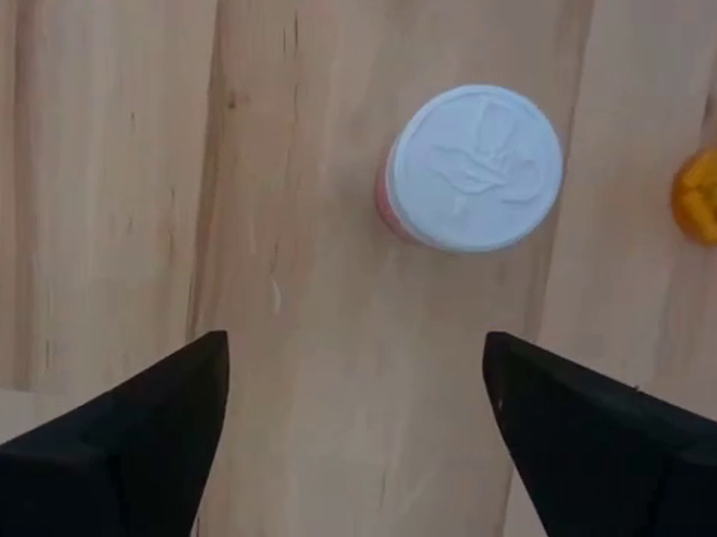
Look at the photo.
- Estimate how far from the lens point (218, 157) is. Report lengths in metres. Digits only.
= 0.189
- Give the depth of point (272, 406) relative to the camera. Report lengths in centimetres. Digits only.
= 19.8
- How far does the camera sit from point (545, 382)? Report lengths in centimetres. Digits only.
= 8.5
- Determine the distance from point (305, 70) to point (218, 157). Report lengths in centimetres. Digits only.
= 4.8
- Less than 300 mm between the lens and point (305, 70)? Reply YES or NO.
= YES
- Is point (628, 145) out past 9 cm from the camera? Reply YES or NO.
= YES
